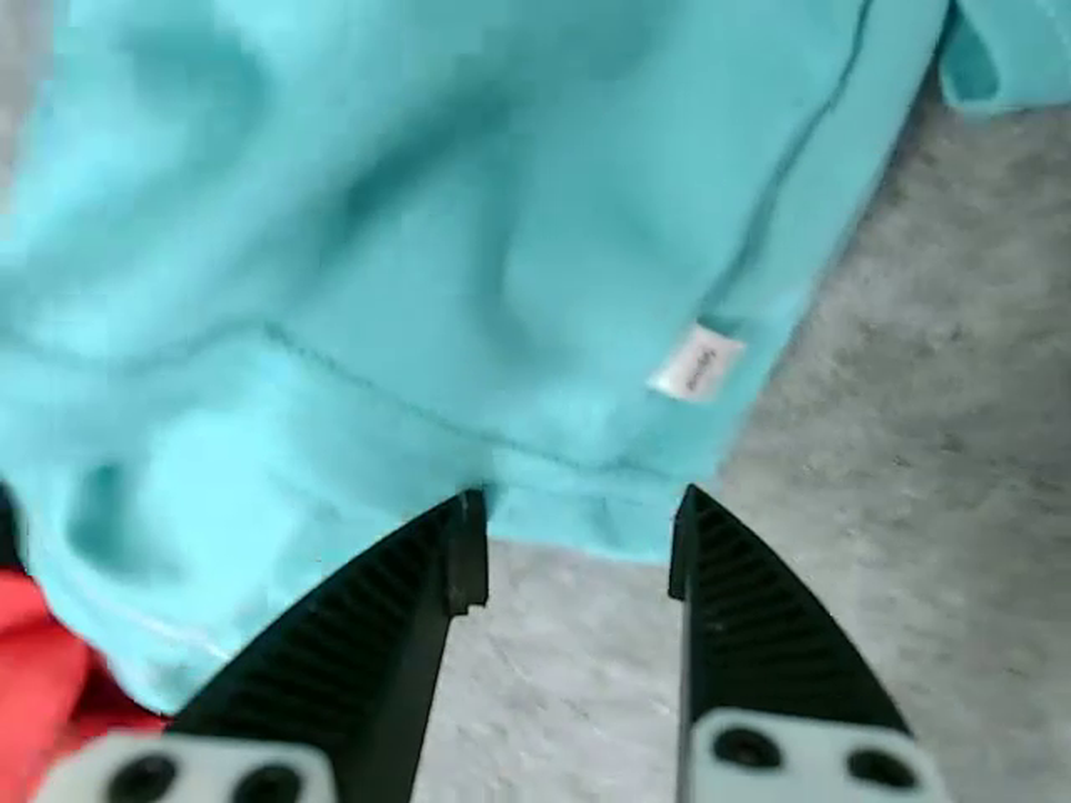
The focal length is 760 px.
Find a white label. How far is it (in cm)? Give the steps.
Pixel: (698, 362)
Edges: (675, 398), (721, 332)
Size in the image = √((721 − 675)² + (398 − 332)²) = 80 px
Real size ≈ 1.4 cm
Distance = focal length × real size ÷ size in the image = 760 × 1.4 ÷ 80 = 13.3 cm
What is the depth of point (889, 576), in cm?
17.5
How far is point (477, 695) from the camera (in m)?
0.199
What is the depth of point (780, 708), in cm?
8.0
